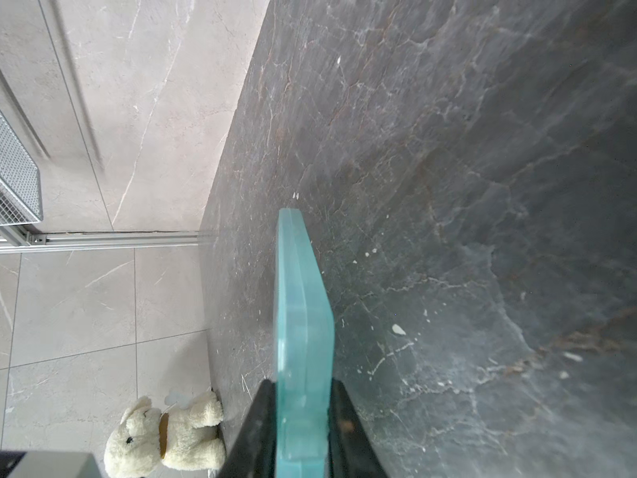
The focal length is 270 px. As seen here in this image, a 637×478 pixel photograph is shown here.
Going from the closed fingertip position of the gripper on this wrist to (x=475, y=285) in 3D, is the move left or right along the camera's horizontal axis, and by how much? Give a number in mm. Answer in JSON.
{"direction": "right", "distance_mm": 74}

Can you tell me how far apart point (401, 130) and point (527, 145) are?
63 mm

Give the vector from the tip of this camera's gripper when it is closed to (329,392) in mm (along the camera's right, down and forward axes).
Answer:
(7, -7, -13)

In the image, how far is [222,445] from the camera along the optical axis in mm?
570

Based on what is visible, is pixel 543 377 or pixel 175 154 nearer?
pixel 543 377

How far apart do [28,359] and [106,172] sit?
47.4 centimetres

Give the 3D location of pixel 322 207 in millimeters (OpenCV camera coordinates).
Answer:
(3, -24, 223)

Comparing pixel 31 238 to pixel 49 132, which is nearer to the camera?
pixel 49 132

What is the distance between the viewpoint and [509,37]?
10.9 cm

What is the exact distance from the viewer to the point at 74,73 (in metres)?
0.34

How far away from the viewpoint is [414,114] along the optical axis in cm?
14.7

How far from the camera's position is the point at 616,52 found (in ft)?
0.28

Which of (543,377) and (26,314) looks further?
(26,314)

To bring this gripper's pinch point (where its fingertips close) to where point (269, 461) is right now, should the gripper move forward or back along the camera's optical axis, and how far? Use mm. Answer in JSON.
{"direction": "back", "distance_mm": 26}

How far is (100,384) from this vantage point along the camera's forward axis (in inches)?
25.36

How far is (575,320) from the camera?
9.6 cm

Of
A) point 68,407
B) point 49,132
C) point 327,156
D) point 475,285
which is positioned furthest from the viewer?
point 68,407

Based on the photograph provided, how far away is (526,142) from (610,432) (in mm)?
95

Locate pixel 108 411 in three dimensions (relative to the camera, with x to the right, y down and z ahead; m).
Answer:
(-0.519, 0.397, 0.635)

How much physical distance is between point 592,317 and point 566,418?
36mm

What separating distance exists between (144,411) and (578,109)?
73.3 cm

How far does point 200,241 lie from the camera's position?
2.500ft

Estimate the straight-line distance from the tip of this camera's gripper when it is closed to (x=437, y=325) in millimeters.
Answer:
79

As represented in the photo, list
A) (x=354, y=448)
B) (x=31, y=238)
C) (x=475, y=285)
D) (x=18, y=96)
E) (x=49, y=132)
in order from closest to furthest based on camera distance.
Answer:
(x=354, y=448), (x=475, y=285), (x=18, y=96), (x=49, y=132), (x=31, y=238)

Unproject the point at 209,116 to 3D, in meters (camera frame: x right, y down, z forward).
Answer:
(-0.190, -0.198, 0.457)

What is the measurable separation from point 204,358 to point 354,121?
2.614ft

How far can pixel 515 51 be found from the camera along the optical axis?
0.11 m
